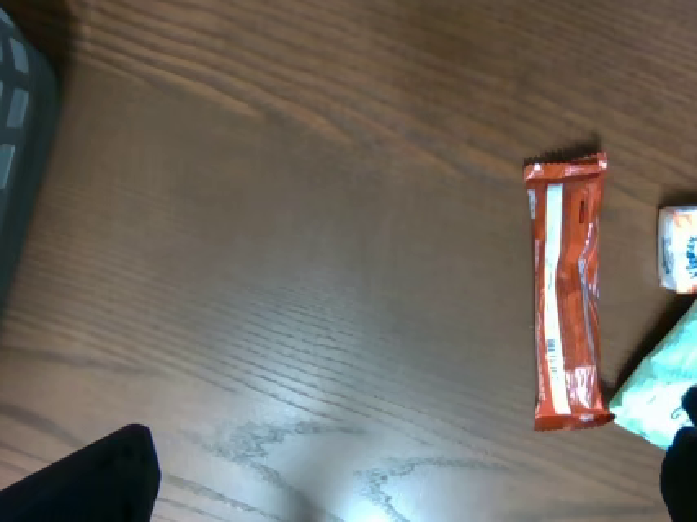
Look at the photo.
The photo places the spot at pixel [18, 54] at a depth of 0.31 m.
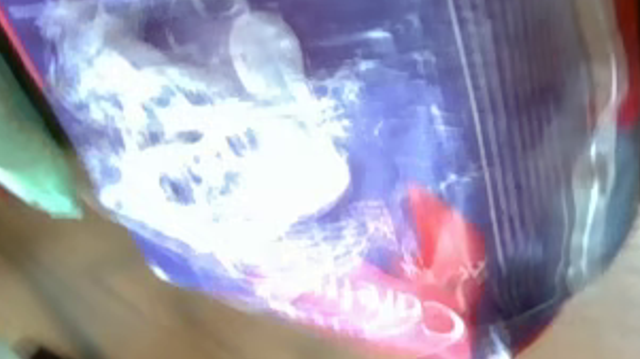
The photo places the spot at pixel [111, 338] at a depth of 0.50 m.
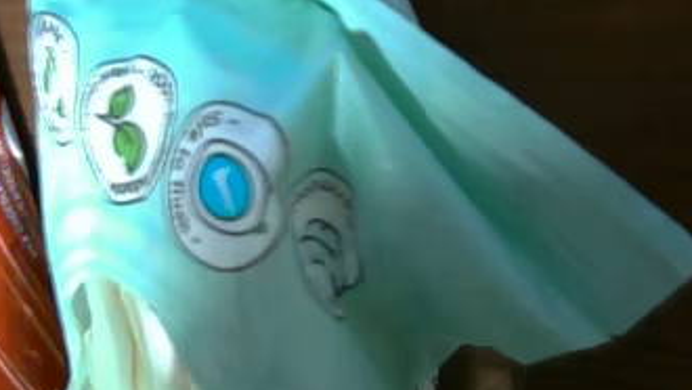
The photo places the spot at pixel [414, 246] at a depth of 0.06 m.
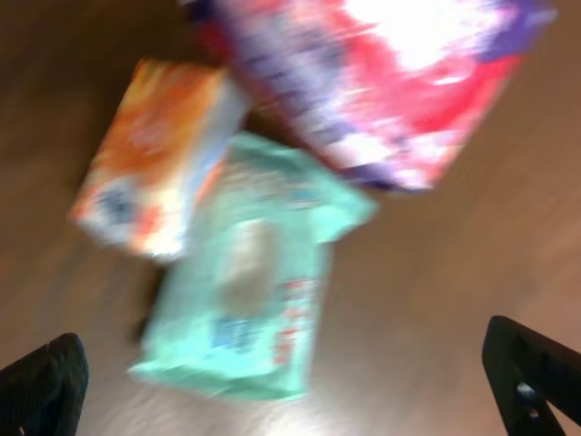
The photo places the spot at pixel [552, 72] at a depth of 0.27 m.
